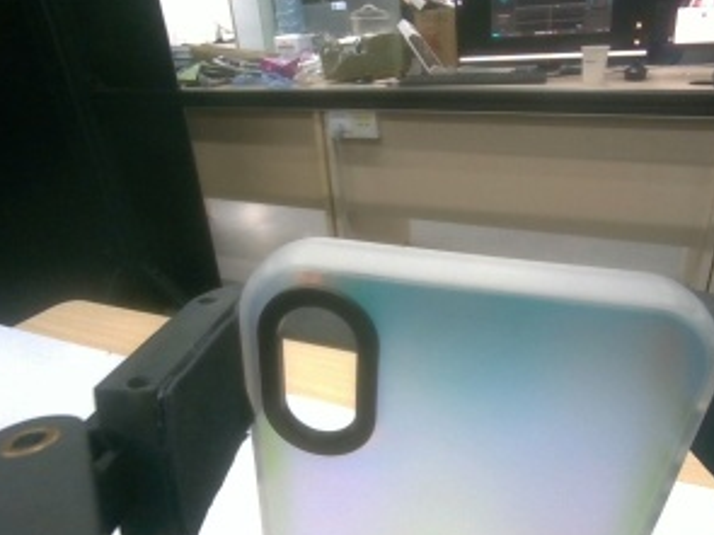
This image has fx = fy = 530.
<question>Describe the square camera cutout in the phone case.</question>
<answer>The camera cutout is not square; it is an elongated oval with a dark rim.</answer>
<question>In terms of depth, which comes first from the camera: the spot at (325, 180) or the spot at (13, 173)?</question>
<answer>the spot at (13, 173)</answer>
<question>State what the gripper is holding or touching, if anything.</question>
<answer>The gripper appears to be holding a frosted, iridescent phone case.</answer>
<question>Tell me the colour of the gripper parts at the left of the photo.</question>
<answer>The gripper parts at the left are black.</answer>
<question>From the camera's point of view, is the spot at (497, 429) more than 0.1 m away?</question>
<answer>no</answer>
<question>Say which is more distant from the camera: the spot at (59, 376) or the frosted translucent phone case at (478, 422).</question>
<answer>the spot at (59, 376)</answer>
